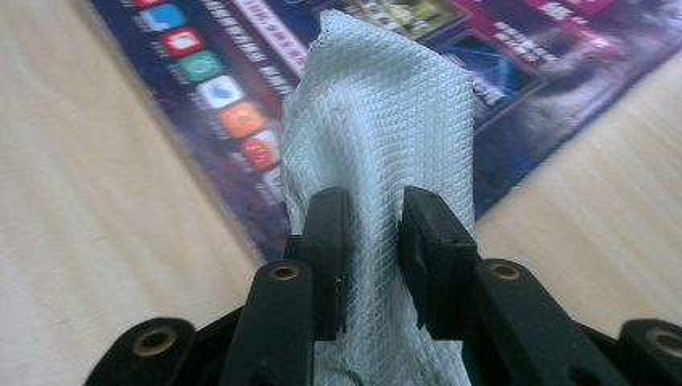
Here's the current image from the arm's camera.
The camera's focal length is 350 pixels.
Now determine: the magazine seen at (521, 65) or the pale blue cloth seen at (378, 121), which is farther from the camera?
magazine

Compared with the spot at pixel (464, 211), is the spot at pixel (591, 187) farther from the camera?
yes

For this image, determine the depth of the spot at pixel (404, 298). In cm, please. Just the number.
9.0

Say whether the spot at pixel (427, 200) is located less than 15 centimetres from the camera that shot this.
yes

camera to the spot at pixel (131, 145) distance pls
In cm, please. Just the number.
12.8

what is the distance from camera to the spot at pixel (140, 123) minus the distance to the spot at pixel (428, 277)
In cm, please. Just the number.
6.0

